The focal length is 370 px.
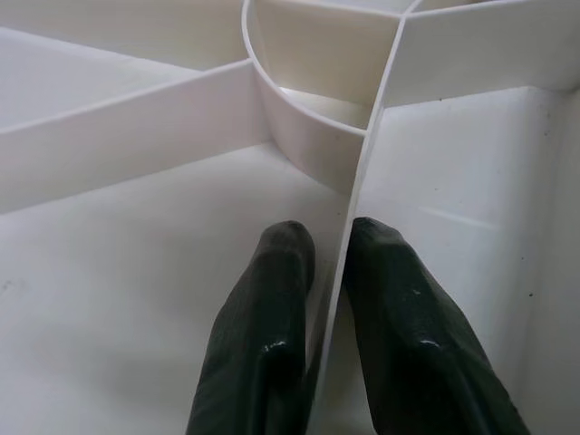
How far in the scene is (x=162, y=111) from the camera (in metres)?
0.097

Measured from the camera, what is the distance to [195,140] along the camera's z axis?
0.362ft

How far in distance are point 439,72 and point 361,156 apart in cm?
3.8

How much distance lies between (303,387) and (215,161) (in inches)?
3.12

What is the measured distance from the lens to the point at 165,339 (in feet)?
0.337

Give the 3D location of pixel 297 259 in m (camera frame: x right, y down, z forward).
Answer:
(0.001, 0.008, 0.073)

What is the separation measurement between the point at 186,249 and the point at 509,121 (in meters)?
0.108

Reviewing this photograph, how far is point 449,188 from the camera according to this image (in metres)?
0.108

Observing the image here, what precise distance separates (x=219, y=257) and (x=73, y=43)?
0.374 ft

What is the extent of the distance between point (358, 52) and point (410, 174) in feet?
0.127

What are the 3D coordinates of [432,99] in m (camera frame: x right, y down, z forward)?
(0.044, -0.038, 0.117)

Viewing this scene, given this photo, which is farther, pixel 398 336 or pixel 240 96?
pixel 240 96

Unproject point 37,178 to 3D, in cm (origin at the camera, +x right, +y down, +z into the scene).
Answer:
(-8.0, -1.2, 11.4)

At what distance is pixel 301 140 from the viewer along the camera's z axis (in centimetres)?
10.0

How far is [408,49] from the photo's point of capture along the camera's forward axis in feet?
0.306

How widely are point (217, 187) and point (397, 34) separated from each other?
6.8 cm

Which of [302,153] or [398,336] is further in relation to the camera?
[302,153]

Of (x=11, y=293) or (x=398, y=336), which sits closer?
(x=398, y=336)

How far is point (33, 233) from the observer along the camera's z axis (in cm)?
12.4

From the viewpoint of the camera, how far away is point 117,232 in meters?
0.120

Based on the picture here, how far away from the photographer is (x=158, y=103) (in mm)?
95
